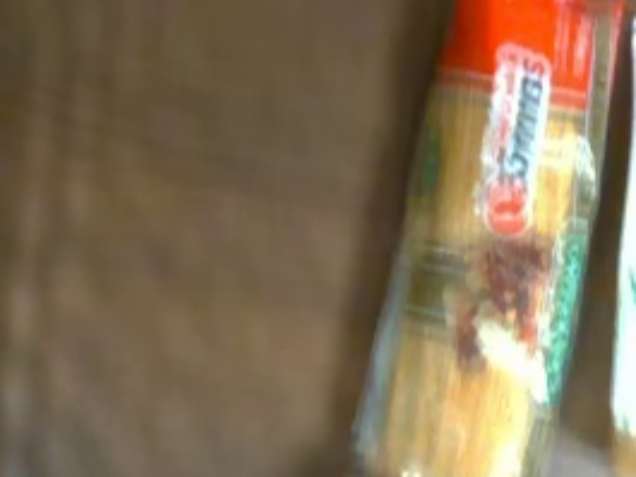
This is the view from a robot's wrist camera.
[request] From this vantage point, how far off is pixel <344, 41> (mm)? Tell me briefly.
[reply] Relative to the camera, pixel <344, 41> sits at a depth of 358 mm.
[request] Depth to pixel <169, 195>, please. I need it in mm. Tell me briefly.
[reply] The camera sees pixel <169, 195> at a depth of 353 mm.
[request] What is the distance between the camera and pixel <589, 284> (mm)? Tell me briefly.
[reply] Pixel <589, 284> is at a depth of 368 mm.
